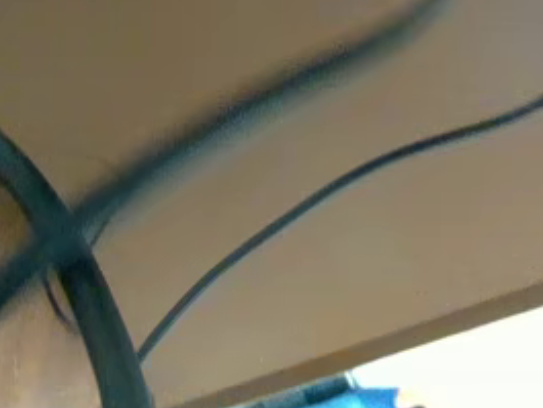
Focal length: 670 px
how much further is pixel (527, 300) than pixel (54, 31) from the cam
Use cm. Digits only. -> 20.4
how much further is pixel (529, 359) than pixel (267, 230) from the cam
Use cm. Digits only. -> 198.9
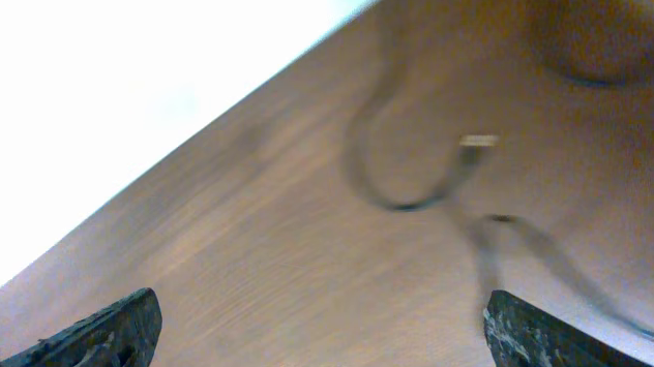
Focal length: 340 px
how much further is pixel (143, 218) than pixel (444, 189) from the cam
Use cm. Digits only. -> 10.3
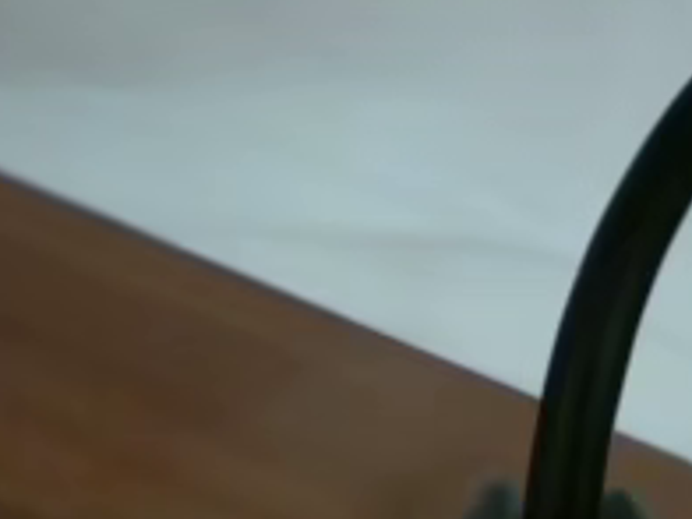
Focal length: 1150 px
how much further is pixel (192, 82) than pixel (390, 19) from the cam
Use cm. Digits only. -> 8.8
